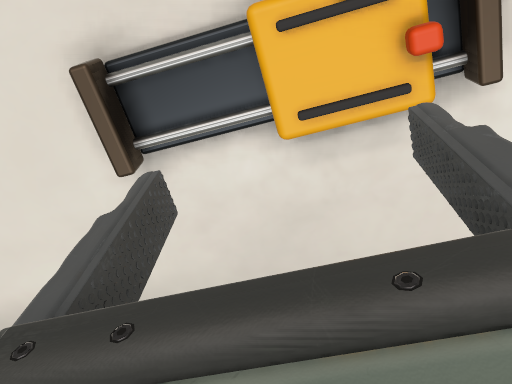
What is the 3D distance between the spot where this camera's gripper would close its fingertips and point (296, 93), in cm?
15.8

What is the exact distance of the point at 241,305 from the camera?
0.236 feet

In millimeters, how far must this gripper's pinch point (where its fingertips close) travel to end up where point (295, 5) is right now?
168

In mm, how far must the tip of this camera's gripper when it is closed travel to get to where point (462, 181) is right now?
80

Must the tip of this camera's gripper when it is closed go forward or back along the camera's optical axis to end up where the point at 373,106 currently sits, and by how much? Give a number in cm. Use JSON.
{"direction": "forward", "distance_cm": 14.4}

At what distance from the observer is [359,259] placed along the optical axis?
0.244 feet

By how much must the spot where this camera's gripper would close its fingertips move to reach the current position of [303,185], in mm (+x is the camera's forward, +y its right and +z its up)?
(230, 35, -6)

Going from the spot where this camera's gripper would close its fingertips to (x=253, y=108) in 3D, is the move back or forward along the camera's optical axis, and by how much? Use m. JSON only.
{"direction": "forward", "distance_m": 0.173}

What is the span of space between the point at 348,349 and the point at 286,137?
0.965 ft

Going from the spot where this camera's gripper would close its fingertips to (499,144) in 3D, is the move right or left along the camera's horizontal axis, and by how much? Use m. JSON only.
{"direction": "right", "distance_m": 0.058}

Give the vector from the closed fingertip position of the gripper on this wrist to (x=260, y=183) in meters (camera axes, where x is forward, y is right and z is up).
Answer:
(0.232, -0.008, -0.004)

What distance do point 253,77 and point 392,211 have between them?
0.197m

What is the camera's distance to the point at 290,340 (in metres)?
0.062

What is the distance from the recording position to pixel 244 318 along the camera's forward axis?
6.9 centimetres

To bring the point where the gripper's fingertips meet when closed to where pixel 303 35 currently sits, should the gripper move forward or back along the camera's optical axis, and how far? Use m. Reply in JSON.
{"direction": "forward", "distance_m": 0.123}

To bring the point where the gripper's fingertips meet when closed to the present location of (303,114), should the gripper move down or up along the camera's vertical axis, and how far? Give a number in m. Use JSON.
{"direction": "up", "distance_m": 0.049}

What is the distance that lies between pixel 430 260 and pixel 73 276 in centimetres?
9.8

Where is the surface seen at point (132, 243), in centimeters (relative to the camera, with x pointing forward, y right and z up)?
(14.8, -4.4, -1.9)

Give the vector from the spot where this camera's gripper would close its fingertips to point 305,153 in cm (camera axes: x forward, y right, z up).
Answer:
(21.5, 3.5, 2.5)

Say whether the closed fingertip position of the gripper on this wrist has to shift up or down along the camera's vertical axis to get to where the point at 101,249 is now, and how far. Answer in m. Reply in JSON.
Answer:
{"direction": "down", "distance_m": 0.031}
